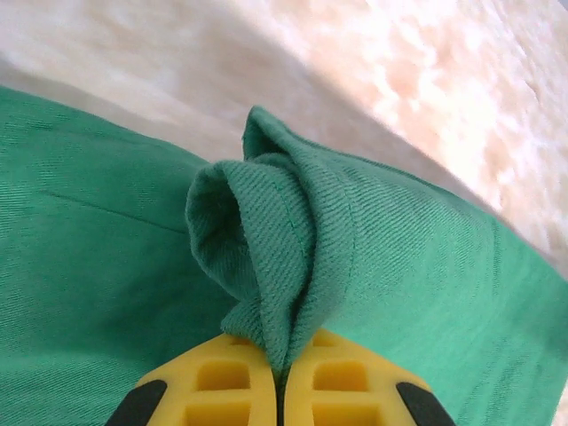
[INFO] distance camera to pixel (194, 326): 8.3 inches
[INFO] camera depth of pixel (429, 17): 12.4 inches
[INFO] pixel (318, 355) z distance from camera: 2.9 inches
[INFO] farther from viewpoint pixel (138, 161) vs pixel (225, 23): Pixel (225, 23)
